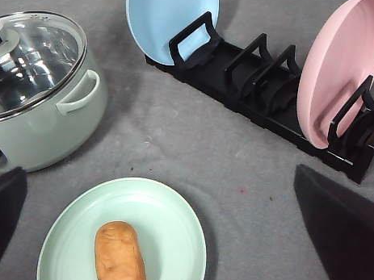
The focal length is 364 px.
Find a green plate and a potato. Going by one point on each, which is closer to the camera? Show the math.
Green plate: at (161, 212), depth: about 47.7 cm
Potato: at (119, 253), depth: about 40.5 cm
Compare the depths: 40.5 < 47.7
Closer to the camera: potato
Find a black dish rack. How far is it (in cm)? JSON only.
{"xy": [258, 91], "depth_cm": 53.9}
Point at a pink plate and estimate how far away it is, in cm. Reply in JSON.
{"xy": [339, 71], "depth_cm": 50.9}
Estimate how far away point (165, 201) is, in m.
0.483
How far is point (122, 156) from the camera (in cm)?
55.8
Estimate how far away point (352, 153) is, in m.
0.488
